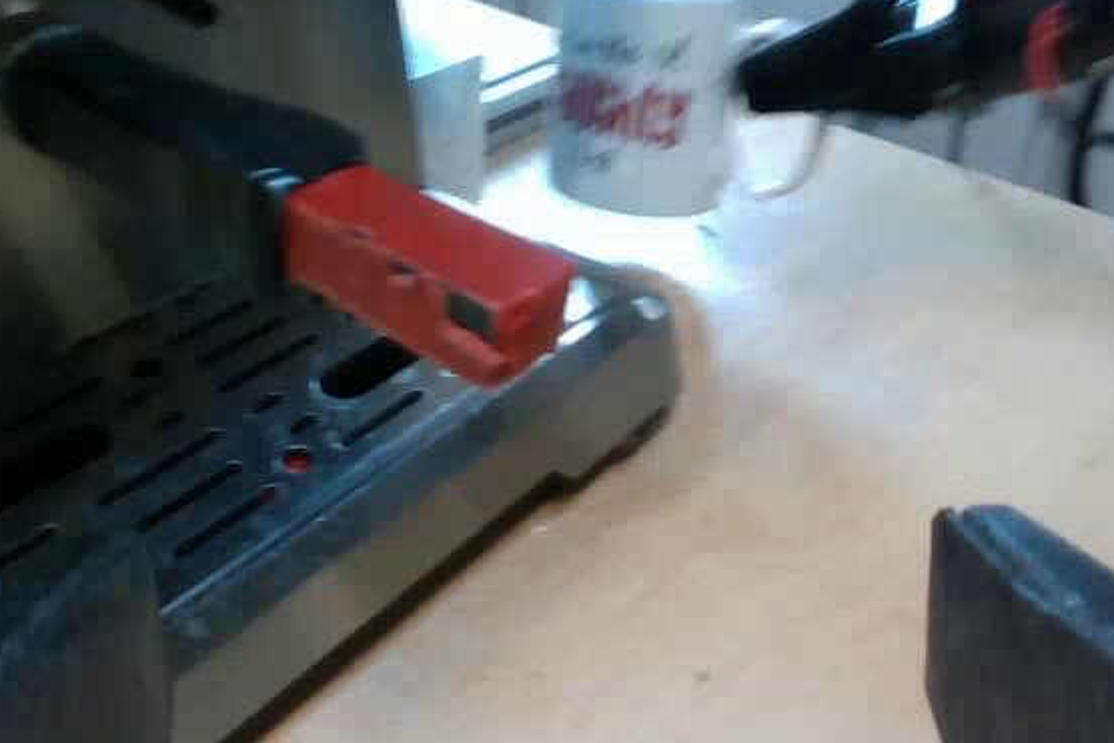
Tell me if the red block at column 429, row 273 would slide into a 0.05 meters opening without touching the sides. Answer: yes
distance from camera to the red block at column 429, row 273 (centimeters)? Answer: Its depth is about 17.9 centimeters.
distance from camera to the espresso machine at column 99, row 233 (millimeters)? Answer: I'd say 397 millimeters.
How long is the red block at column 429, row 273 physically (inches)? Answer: Roughly 1.9 inches.
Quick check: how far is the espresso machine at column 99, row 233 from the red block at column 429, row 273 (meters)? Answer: 0.252 meters or so.
